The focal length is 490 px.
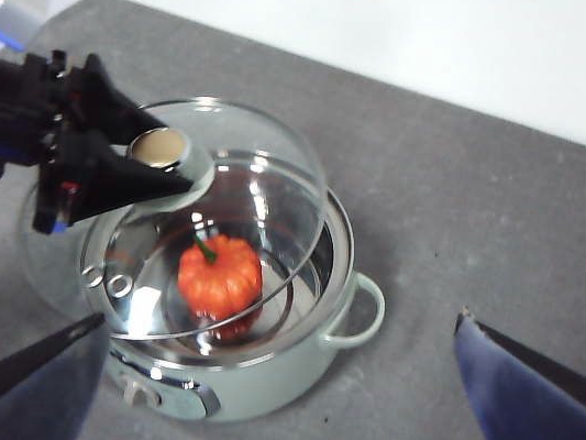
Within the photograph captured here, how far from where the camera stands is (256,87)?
79.8cm

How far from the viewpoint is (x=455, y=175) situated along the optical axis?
68.4 cm

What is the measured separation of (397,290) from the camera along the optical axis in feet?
1.86

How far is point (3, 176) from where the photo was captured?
66.0cm

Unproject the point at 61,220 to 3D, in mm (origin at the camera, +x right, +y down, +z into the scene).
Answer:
(-158, 0, 336)

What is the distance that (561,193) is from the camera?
0.67m

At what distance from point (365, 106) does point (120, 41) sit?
0.45 metres

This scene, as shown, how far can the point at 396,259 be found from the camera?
0.59m

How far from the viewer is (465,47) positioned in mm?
723

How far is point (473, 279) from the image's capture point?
580mm

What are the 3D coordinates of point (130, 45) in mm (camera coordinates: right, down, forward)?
(-282, -302, 863)

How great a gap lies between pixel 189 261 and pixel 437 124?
1.519ft

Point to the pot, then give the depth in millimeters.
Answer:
(253, 375), 379 millimeters

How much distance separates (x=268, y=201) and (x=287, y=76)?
38.0 cm

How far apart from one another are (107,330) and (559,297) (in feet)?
1.86

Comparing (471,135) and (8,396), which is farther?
(471,135)

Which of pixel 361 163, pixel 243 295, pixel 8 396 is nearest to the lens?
pixel 8 396

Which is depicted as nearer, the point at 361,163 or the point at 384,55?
the point at 361,163

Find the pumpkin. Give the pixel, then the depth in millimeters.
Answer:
(221, 277), 446 millimeters

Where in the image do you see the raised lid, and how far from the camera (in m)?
[253, 232], 0.529 m
